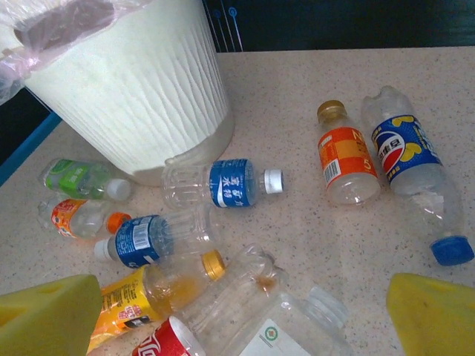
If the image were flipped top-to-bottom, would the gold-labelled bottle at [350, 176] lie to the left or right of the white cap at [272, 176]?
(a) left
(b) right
(b)
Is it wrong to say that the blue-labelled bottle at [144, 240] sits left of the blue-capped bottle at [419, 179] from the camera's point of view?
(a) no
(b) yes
(a)
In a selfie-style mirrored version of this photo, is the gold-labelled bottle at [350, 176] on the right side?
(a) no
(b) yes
(a)
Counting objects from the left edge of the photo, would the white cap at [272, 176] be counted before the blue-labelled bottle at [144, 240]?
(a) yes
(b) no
(b)
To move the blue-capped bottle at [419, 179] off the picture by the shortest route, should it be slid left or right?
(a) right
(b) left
(a)
